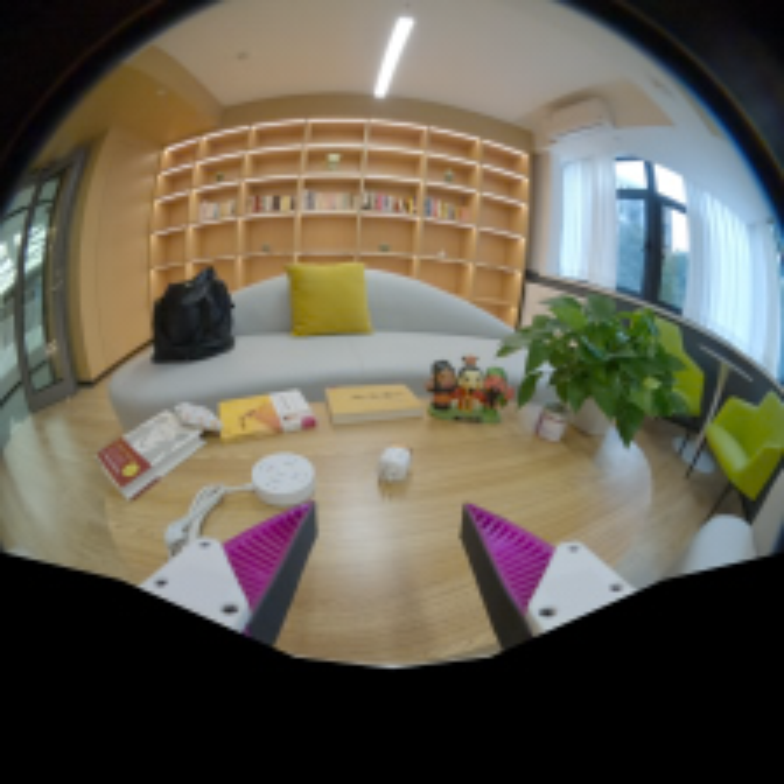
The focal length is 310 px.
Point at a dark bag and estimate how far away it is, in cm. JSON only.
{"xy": [190, 320], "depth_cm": 93.2}
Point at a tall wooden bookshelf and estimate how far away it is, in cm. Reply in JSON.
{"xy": [442, 208], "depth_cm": 264.0}
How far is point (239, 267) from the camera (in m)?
2.408
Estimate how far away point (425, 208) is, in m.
2.589
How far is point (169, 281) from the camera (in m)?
2.371
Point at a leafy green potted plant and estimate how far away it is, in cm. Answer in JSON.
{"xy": [607, 355], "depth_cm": 49.7}
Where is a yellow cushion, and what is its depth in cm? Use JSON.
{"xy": [323, 299], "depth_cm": 137.5}
